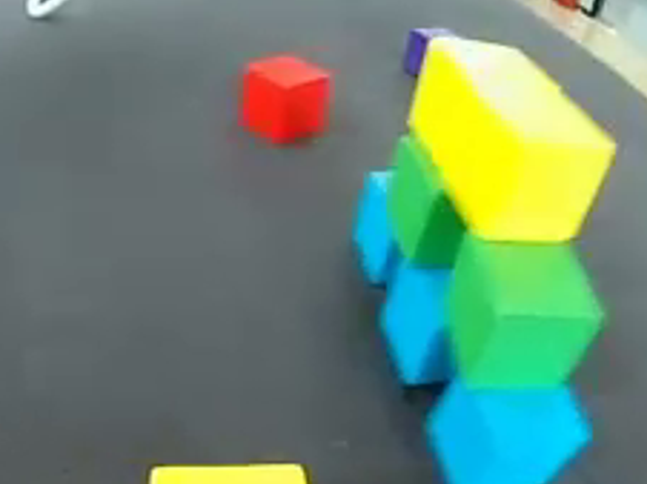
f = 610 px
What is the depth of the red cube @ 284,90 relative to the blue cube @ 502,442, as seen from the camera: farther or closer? farther
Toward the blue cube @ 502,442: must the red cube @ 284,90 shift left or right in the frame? right
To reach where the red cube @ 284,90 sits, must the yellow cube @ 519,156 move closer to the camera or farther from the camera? farther
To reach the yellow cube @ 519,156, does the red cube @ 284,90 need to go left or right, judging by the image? right
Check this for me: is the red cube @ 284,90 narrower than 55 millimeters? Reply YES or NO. YES
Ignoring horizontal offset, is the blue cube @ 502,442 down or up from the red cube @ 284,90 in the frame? down
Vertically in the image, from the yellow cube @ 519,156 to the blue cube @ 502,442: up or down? down
